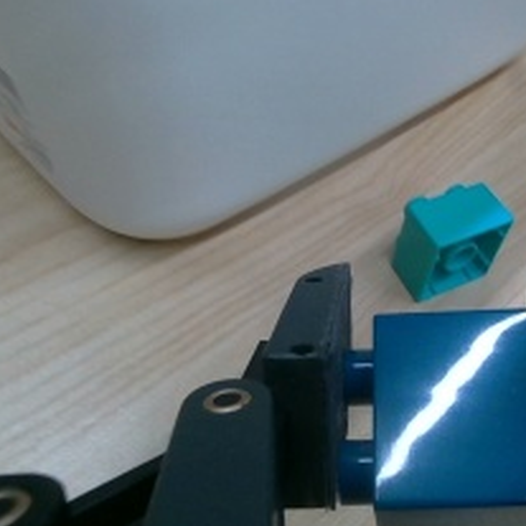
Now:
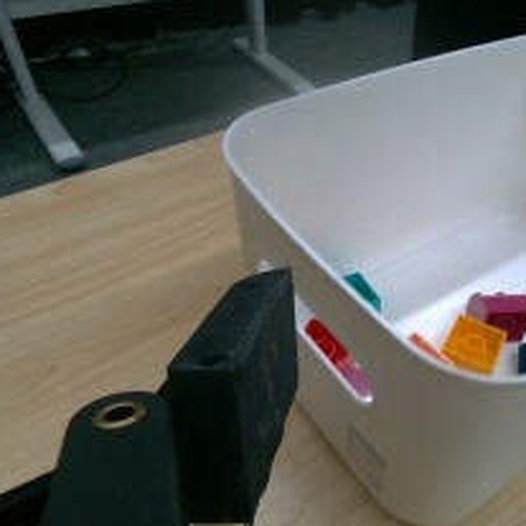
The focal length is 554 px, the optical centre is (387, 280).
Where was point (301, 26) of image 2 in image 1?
out of view
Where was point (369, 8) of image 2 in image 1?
out of view
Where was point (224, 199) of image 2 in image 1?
out of view
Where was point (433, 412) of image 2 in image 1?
out of view
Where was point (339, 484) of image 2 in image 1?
[33, 206]
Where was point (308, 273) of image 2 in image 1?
out of view
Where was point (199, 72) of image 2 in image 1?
out of view
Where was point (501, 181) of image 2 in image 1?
out of view
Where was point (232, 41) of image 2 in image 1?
out of view
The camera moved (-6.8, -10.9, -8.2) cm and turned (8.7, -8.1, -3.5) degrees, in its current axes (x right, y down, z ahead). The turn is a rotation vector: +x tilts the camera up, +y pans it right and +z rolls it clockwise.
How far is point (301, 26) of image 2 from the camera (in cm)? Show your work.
In image 1: out of view, so can't triangulate
Estimated depth: about 223.6 cm
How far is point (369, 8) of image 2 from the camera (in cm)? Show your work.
In image 1: out of view, so can't triangulate
Estimated depth: about 245.9 cm
